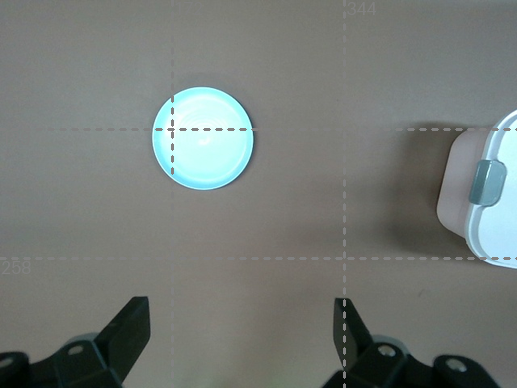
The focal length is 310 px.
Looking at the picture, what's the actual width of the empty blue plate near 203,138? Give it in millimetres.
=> Around 188mm, I'd say.
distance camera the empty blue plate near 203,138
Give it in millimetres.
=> Roughly 583mm.
